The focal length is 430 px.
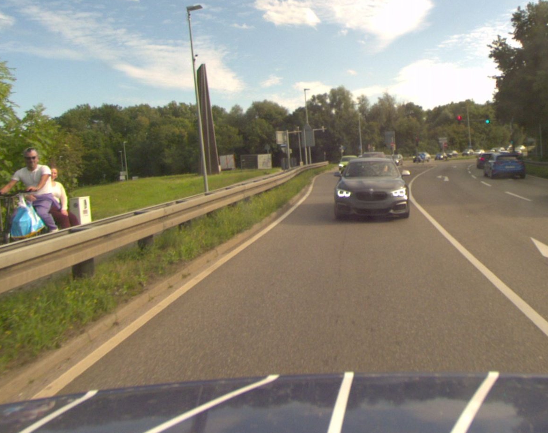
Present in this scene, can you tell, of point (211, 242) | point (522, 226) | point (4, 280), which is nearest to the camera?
point (4, 280)

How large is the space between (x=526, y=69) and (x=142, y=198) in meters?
29.0

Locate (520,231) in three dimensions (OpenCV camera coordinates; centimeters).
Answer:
(503, 34, 800)

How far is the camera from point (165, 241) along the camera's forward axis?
22.6ft

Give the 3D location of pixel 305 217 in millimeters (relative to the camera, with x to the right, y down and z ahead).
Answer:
(960, 9, 11301)

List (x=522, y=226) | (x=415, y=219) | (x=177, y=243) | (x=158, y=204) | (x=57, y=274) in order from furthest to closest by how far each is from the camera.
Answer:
(x=158, y=204), (x=415, y=219), (x=522, y=226), (x=177, y=243), (x=57, y=274)

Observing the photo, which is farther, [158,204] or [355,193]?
[158,204]

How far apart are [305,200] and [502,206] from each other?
6.64 metres

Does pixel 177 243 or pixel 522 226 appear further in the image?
pixel 522 226

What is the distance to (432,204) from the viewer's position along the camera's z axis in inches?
499

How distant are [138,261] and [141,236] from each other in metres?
0.56

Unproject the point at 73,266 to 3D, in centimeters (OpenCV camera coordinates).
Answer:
(-187, 45, 470)

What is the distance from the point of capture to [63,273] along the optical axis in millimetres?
4541

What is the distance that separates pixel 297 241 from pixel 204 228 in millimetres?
1807

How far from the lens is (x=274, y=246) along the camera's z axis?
26.5ft

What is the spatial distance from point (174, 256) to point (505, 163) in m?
19.3

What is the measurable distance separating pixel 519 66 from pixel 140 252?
35796mm

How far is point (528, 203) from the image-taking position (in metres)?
11.6

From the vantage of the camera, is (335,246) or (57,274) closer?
(57,274)

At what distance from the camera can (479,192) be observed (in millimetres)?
15303

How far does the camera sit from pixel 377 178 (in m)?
11.0

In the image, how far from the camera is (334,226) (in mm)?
9880

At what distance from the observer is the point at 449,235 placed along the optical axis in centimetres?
806
